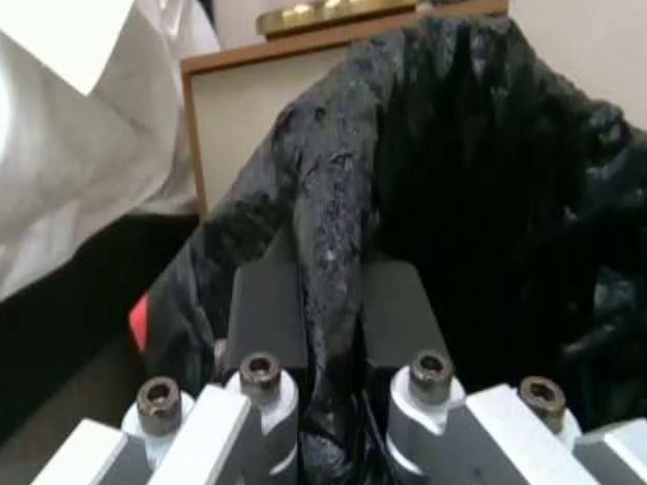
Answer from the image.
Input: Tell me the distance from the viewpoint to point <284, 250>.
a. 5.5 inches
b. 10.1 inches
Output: a
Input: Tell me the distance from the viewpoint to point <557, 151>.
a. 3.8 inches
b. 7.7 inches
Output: b
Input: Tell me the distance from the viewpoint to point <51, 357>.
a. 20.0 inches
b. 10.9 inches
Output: a
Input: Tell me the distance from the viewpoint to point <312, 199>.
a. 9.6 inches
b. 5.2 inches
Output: b
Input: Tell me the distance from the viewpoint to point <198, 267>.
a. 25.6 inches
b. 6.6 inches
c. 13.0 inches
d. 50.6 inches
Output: b
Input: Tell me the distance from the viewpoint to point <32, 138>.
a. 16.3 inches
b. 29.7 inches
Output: a
